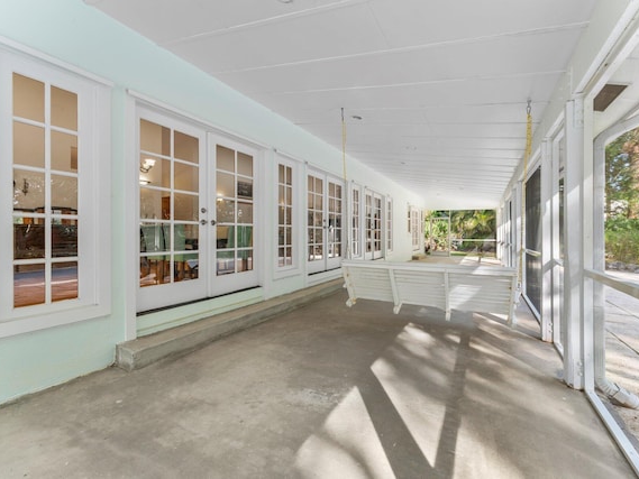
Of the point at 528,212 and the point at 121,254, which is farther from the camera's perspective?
the point at 528,212

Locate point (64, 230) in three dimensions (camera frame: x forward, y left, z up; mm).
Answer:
(2316, 1913, 68)

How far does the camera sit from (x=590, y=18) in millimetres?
2053

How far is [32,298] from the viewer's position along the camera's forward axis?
2.13 metres

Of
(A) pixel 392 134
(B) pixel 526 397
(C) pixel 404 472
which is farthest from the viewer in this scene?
(A) pixel 392 134

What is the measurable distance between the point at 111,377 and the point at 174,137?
7.42 ft

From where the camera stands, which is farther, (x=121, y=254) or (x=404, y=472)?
(x=121, y=254)

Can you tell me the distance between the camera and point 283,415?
1882 mm

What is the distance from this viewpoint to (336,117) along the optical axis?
4386 mm

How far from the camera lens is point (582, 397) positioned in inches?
83.7

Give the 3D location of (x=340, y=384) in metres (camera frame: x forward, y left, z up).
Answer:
(2.28, -0.16, -1.07)

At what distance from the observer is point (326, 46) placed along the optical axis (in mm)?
2650

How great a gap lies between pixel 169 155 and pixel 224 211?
2.96 feet

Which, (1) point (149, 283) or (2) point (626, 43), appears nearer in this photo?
(2) point (626, 43)

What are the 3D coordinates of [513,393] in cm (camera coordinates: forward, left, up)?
(216, -136, -108)

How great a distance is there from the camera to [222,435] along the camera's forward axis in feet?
5.57

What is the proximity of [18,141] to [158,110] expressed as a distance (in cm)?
117

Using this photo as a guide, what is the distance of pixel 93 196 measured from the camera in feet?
7.96

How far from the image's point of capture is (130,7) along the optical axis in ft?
7.68

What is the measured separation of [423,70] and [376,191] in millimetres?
5554

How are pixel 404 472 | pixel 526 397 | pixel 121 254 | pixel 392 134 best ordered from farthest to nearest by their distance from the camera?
pixel 392 134 → pixel 121 254 → pixel 526 397 → pixel 404 472

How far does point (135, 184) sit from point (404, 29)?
8.41ft

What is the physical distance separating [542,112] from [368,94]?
2.07 meters
